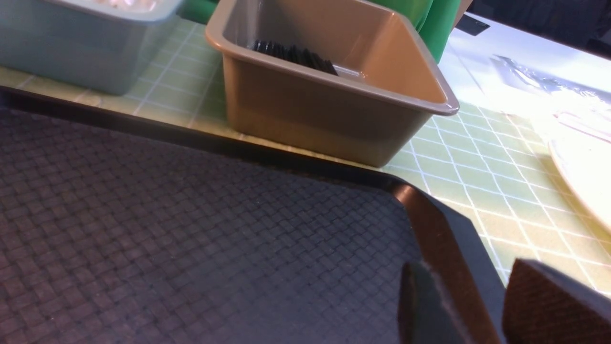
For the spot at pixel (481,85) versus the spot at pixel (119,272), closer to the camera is the spot at pixel (119,272).
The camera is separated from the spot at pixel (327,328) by 0.248 m.
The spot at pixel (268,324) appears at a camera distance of 0.238 m.
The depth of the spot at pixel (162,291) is 0.233 m.
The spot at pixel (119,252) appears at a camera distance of 0.245 m.
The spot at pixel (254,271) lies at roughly 0.265 m from the camera.
